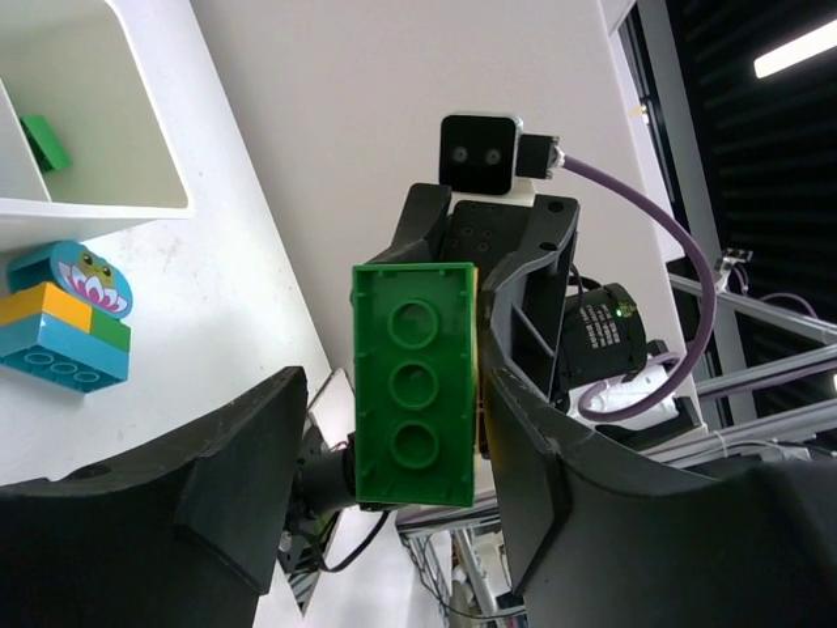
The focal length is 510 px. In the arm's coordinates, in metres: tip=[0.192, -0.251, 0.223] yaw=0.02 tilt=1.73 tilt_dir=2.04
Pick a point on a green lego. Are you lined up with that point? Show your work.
Green lego: pixel (413, 308)
Going straight down, the gripper lands at: (401, 377)
Gap right in the image ~ -0.019 m (as if seen from straight overhead; perspective puts the point's pixel right of the landing spot)
Gap up in the image ~ 0.000 m
Image right, in the arm's axes = (cos(yaw), sin(yaw)) = (cos(0.02), sin(0.02)) = (1.000, 0.020)
Image up, in the arm's axes = (-sin(yaw), cos(yaw)) = (-0.020, 1.000)
Move = gap right * image right + gap up * image up = -0.019 * (1.000, 0.020) + 0.000 * (-0.020, 1.000) = (-0.019, 0.000) m
New position = tip + move = (0.192, -0.251) + (-0.019, 0.000) = (0.173, -0.251) m
Length of the move = sqrt((-0.019)**2 + 0.000**2) = 0.019 m
Lined up (within 0.02 m)? 0.019 < 0.02, so yes
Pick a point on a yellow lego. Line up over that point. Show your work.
Yellow lego: pixel (47, 300)
Going straight down, the gripper lands at: (401, 377)
Gap right in the image ~ -0.048 m
Gap up in the image ~ 0.123 m
Image right, in the arm's axes = (cos(yaw), sin(yaw)) = (cos(0.02), sin(0.02)) = (1.000, 0.020)
Image up, in the arm's axes = (-sin(yaw), cos(yaw)) = (-0.020, 1.000)
Move = gap right * image right + gap up * image up = -0.048 * (1.000, 0.020) + 0.123 * (-0.020, 1.000) = (-0.050, 0.122) m
New position = tip + move = (0.192, -0.251) + (-0.050, 0.122) = (0.142, -0.129) m
Length of the move = sqrt((-0.050)**2 + 0.122**2) = 0.132 m
Lined up before the move (within 0.02 m)? 0.132 >= 0.02, so no
